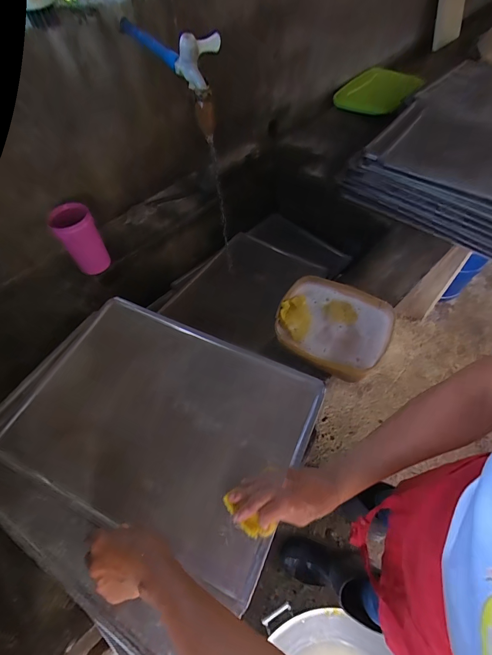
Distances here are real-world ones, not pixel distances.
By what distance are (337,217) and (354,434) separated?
2.585 feet

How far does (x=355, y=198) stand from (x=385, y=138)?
0.874 feet

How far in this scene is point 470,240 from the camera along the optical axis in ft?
2.347

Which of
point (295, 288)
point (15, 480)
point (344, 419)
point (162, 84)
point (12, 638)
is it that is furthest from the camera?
point (344, 419)

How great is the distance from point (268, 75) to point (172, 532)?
104.8 cm

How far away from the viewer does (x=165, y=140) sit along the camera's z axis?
2.635ft

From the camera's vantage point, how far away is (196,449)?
497 millimetres

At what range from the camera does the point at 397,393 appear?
50.47 inches

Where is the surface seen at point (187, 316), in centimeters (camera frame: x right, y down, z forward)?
(-18.3, -3.3, 99.8)

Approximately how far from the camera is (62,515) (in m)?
0.450

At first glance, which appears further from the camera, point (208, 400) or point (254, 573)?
point (208, 400)

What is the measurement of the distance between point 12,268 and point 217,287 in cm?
49.1

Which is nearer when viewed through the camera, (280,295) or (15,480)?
(15,480)

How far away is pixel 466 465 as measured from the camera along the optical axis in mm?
425

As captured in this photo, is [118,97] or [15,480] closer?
[15,480]

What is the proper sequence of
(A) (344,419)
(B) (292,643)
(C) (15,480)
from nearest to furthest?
(C) (15,480), (B) (292,643), (A) (344,419)

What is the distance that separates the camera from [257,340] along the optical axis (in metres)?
1.001

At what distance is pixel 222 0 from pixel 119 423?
926 mm

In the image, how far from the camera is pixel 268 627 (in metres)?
0.846

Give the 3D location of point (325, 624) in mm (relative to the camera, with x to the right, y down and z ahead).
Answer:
(217, 818, 884)

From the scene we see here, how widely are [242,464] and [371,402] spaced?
924 mm

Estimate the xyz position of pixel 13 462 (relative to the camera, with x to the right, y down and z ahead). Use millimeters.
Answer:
(-354, 206, 489)

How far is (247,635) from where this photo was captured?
0.277m
